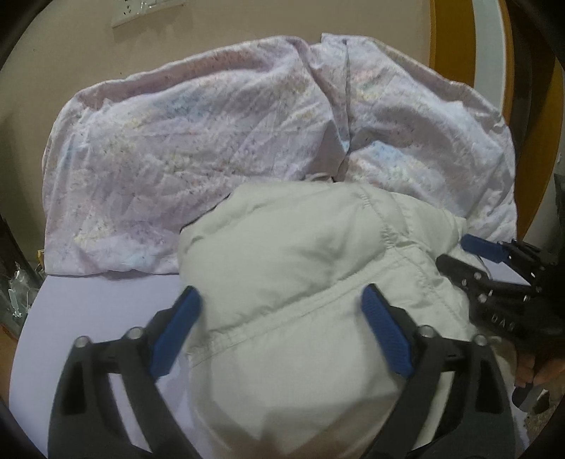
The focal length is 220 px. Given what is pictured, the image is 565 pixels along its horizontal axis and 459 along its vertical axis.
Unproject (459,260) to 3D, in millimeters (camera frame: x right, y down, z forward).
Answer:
(149, 26, 135)

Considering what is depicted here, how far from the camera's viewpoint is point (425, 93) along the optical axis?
254mm

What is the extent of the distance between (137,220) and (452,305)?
0.352 meters

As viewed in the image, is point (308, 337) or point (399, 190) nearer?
point (308, 337)

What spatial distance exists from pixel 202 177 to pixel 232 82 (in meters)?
0.130

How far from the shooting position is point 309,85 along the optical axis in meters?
0.252

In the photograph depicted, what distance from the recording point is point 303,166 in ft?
0.893

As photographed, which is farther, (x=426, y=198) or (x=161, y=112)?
(x=426, y=198)

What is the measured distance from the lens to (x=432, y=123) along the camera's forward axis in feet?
0.816

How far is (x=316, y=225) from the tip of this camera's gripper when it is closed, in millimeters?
44

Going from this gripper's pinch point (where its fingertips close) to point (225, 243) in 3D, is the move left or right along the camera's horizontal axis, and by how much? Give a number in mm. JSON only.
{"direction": "left", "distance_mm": 37}

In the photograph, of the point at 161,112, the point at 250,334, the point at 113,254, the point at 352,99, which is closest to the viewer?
the point at 250,334

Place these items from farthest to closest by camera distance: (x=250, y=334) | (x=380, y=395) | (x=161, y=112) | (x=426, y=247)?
(x=161, y=112) > (x=426, y=247) > (x=250, y=334) > (x=380, y=395)

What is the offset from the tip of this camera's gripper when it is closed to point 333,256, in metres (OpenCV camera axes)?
(0.032, -0.018, 0.001)

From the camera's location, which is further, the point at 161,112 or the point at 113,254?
the point at 113,254

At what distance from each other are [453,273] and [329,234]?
11.7cm

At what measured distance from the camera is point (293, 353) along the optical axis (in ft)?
0.333

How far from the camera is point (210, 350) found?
0.370 ft

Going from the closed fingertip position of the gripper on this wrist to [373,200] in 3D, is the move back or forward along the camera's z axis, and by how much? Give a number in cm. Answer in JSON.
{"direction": "forward", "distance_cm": 2.7}

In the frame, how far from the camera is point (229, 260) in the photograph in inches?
5.27

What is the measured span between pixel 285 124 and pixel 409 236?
8.00 inches

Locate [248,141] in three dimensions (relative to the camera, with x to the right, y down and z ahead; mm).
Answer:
(-42, -111, 253)

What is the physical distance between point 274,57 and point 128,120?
0.719ft

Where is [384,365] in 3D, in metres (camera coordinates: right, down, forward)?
(0.053, 0.070, 0.086)

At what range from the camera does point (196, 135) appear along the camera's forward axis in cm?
23.4

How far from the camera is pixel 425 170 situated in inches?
11.36

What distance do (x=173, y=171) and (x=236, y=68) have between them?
0.164 meters
